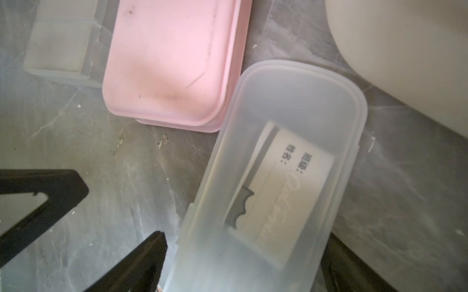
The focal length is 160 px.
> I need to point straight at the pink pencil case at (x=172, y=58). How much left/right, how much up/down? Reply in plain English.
4.2 cm to the left and 8.8 cm up in the tool frame.
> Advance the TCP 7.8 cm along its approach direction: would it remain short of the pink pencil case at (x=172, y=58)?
No.
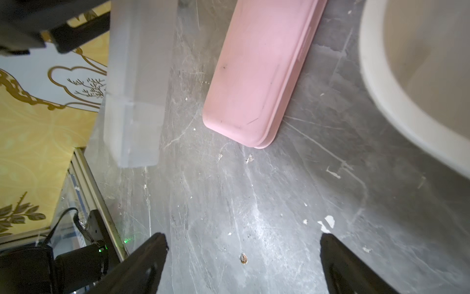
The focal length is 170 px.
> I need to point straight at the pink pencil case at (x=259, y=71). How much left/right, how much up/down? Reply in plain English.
1.9 cm to the right and 7.8 cm up in the tool frame.
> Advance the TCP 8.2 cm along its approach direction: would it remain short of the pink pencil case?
Yes.
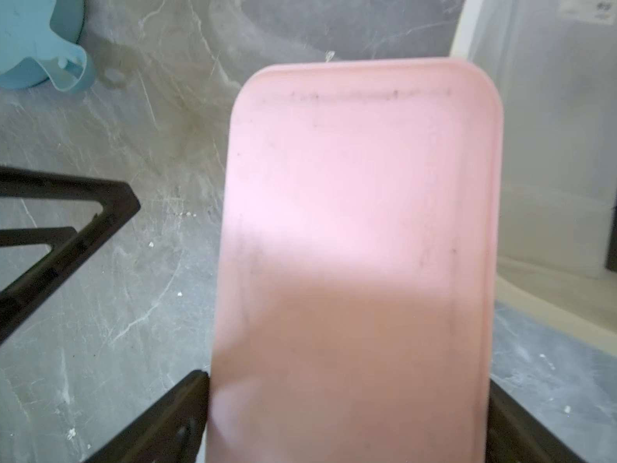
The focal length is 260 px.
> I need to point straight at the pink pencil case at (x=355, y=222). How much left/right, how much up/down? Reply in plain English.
0.7 cm to the right and 5.4 cm up in the tool frame.
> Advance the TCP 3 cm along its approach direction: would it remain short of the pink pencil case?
No.
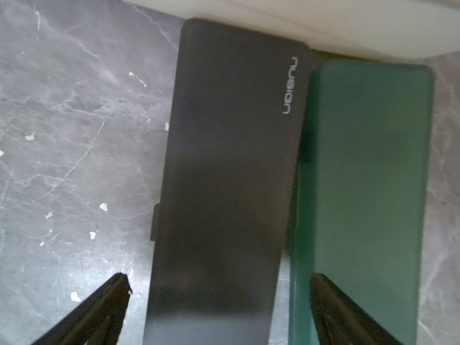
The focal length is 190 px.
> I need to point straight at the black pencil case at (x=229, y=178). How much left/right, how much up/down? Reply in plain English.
0.8 cm to the right and 3.8 cm up in the tool frame.
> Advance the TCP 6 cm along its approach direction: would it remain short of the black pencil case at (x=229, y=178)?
No.
